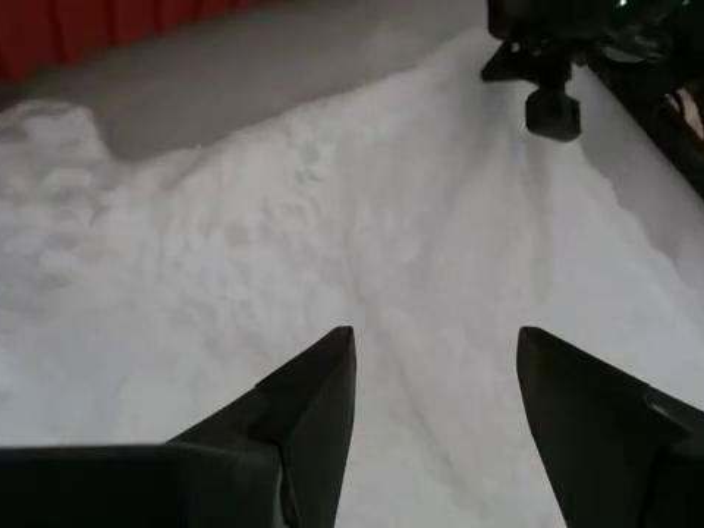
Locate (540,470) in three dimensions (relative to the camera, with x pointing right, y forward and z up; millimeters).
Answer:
(141, 342, -155)

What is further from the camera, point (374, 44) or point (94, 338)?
point (374, 44)

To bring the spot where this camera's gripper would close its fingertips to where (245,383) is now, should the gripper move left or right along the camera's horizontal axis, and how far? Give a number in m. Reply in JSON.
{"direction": "left", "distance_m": 0.082}

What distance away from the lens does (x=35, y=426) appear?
9.65 inches

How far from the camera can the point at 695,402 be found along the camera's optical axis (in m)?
0.43

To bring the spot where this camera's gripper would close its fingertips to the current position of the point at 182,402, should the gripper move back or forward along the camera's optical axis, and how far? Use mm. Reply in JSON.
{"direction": "forward", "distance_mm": 164}

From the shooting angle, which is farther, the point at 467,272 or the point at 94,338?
the point at 467,272

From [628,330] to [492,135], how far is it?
236 millimetres

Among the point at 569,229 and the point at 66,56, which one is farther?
the point at 569,229

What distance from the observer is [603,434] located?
67mm

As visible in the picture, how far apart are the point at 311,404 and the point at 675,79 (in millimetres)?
660

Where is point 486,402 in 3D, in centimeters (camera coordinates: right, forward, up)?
(10.1, 34.6, -10.4)

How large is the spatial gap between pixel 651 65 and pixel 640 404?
2.122ft

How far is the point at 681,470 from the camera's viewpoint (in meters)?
0.05

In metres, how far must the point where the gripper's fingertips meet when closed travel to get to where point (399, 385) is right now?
0.23

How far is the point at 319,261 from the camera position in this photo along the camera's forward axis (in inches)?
13.41

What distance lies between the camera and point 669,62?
0.53 m

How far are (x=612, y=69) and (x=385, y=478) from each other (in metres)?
0.58

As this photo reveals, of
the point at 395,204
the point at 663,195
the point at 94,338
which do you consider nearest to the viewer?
the point at 94,338

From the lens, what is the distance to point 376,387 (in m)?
0.32

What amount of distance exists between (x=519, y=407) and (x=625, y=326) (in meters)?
0.17

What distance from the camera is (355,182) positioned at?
38.2 cm

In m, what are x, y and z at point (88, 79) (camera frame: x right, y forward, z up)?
(-0.172, 0.326, 0.121)

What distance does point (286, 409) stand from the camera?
0.07 meters

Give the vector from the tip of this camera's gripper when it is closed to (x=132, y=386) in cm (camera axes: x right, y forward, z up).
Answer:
(-13.8, 15.9, -4.6)

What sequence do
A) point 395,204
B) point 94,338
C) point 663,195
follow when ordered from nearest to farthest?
point 94,338 → point 395,204 → point 663,195

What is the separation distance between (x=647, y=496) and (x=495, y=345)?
32.5 centimetres
